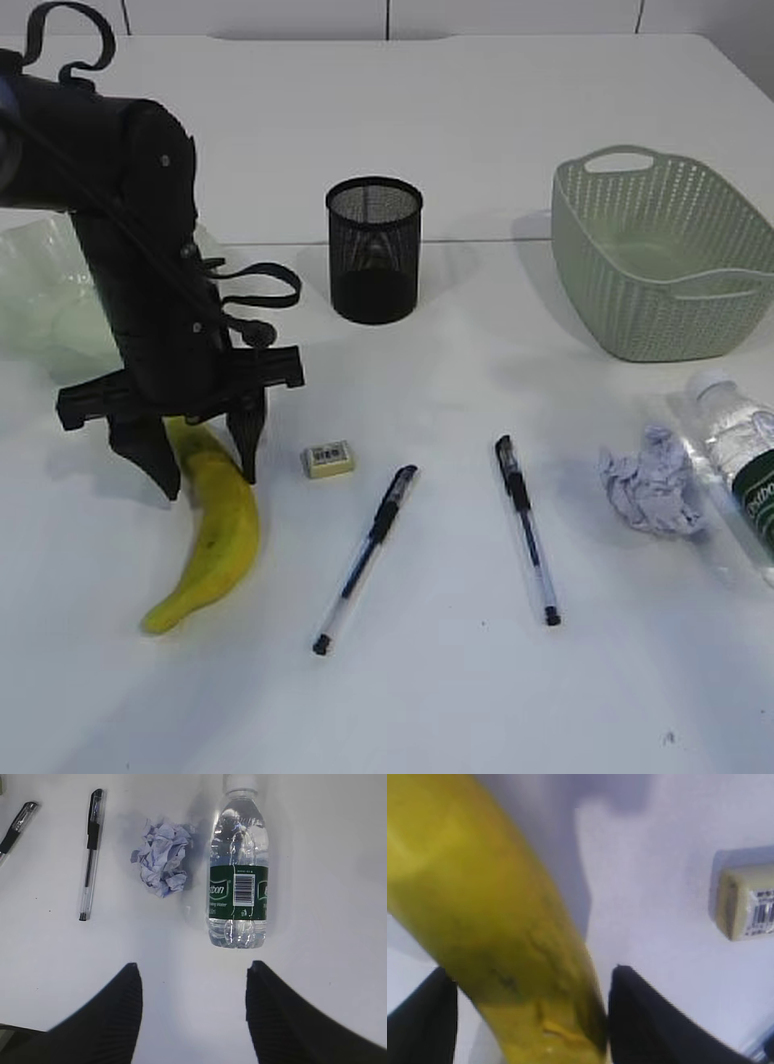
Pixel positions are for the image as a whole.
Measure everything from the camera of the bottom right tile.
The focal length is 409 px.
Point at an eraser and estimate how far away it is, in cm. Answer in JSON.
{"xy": [755, 902], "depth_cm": 12.3}
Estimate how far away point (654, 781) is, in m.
0.12
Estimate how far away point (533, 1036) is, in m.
0.09
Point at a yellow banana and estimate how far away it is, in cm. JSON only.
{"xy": [467, 886], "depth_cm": 8.2}
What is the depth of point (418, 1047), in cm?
8.1
